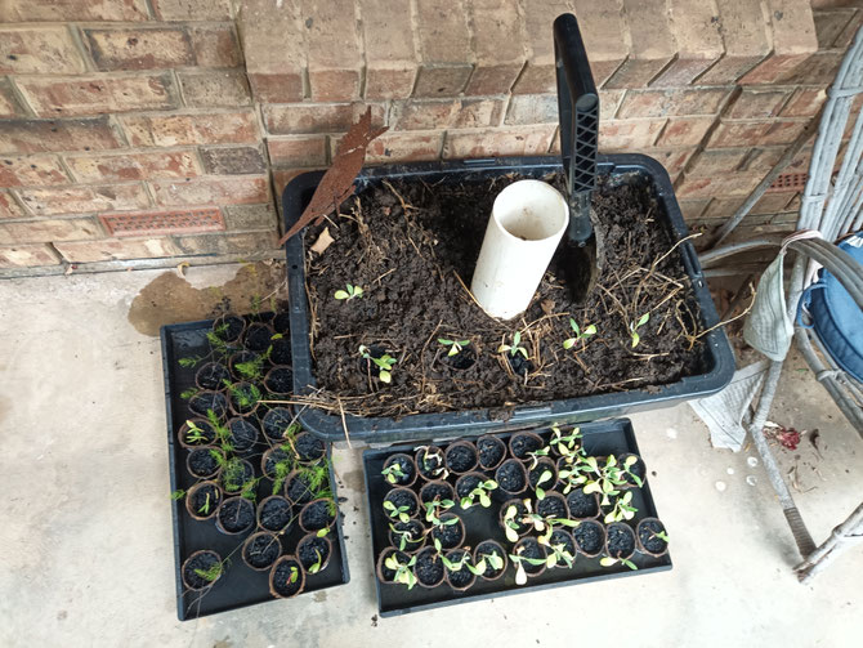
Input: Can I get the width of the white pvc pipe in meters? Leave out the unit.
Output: 0.10
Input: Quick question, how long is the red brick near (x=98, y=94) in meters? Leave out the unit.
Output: 0.22
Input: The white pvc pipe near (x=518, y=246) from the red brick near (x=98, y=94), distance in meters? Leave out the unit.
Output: 0.66
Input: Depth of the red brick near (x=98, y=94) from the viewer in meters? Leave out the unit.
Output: 1.28
